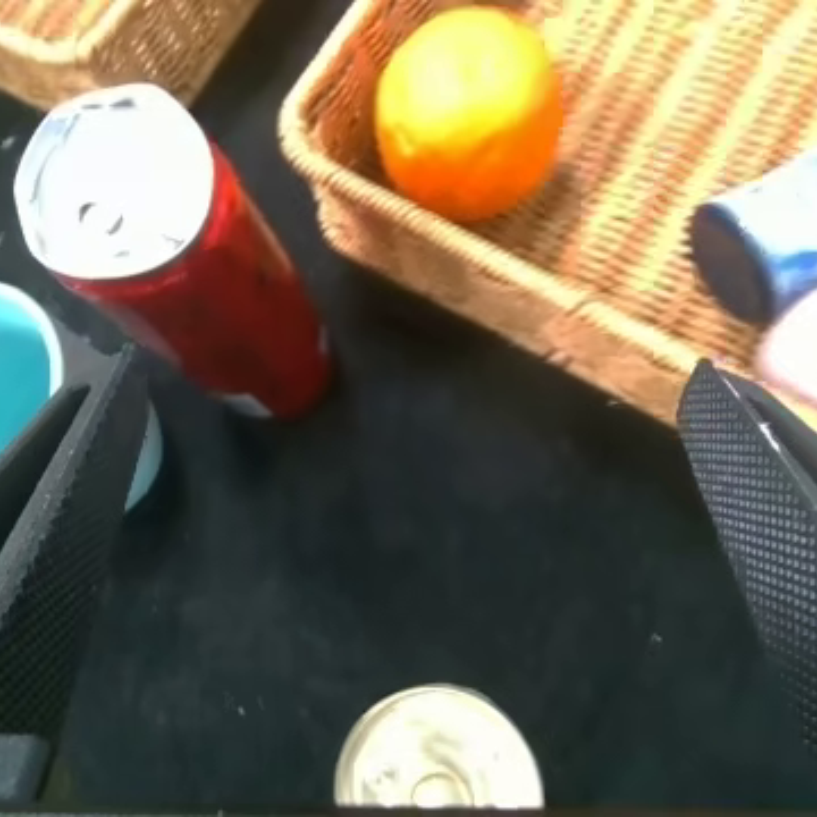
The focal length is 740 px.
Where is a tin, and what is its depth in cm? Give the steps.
Position in the image: (430, 763)
Opposite edges: (344, 744), (530, 747)
Span in the image = √((530 - 344)² + (747 - 744)²) = 186 px
Physical span ≈ 6.0 cm
Depth = focal length · physical span / span in the image = 740 · 6.0 / 186 = 23.9 cm
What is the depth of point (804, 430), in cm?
10.3
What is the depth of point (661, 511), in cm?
27.9
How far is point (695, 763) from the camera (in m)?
0.255
